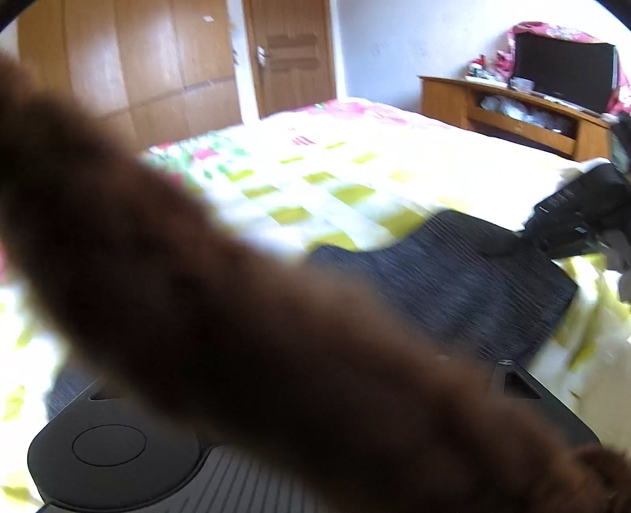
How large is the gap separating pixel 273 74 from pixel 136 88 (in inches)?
54.23

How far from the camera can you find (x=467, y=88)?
3.777 feet

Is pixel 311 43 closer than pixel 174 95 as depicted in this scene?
No

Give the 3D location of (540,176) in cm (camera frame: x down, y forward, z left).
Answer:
(-21.4, 49.2, -50.3)

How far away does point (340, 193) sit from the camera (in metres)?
0.443

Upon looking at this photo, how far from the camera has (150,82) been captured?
5.091 feet

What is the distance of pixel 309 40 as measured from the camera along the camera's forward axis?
2.331m

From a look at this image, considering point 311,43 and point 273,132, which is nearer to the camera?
point 273,132

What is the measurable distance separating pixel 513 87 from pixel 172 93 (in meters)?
2.222

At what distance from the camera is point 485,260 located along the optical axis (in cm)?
20.0

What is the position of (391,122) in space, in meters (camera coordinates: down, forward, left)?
(-0.483, 0.841, -0.243)

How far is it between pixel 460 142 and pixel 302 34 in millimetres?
2665

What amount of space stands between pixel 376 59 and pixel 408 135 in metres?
2.219

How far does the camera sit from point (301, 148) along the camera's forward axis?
652 millimetres

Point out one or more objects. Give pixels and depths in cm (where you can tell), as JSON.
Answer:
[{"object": "blurred brown furry band", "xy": [245, 300]}, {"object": "dark grey checked pants", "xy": [454, 284]}, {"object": "door", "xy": [292, 55], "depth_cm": 236.0}, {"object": "low wooden cabinet", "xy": [513, 115], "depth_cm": 98.2}]

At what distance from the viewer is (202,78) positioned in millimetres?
1733

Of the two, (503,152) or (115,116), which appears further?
(115,116)

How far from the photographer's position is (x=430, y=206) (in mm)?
383
